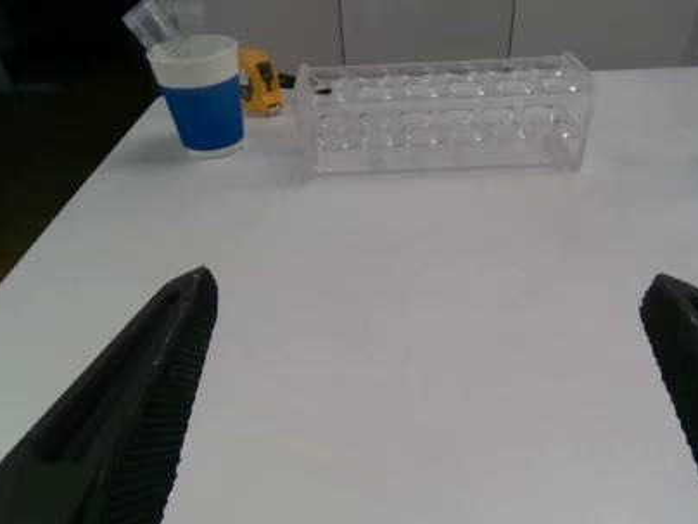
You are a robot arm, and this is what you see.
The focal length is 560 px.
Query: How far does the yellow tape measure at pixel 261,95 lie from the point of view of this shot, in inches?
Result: The camera is 22.9 inches from the yellow tape measure at pixel 261,95.
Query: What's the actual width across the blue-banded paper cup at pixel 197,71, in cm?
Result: I'd put it at 6.3 centimeters.
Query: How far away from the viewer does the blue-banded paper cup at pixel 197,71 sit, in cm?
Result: I'd say 46.6 centimeters.
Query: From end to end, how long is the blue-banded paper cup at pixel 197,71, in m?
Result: I'd guess 0.107 meters.
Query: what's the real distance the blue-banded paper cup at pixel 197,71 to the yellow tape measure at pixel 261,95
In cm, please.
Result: My estimate is 12.2 centimeters.
